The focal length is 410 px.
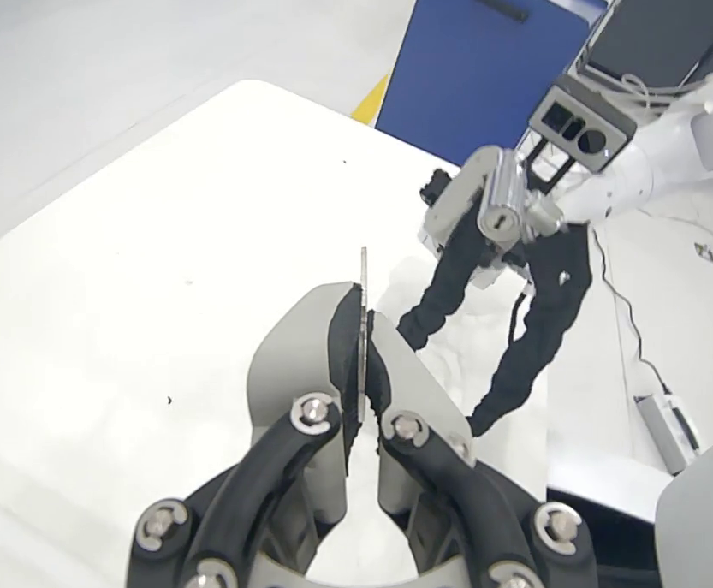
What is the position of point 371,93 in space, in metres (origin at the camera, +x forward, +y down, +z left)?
(2.284, -1.092, -0.084)

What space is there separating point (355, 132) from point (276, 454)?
720 millimetres

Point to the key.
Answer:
(364, 317)

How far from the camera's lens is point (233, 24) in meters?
2.381

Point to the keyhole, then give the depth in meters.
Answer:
(498, 225), 0.179 meters

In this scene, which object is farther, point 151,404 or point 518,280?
point 518,280

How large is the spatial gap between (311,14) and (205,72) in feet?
4.045

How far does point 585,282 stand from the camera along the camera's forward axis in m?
0.202

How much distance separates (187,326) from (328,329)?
325 millimetres

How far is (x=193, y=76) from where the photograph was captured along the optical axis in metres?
1.917

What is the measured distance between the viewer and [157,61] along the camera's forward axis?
1920 mm

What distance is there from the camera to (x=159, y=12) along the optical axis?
7.335 ft

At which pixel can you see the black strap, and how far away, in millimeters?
(537, 341), 218 millimeters

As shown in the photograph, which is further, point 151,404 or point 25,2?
point 25,2

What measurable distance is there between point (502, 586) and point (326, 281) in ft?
1.432

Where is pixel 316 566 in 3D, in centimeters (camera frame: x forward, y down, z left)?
(29.2, 20.5, 3.0)

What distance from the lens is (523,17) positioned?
36.99 inches

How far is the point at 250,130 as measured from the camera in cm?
64.3

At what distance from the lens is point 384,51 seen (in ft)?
8.941

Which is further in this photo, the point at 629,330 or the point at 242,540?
the point at 629,330
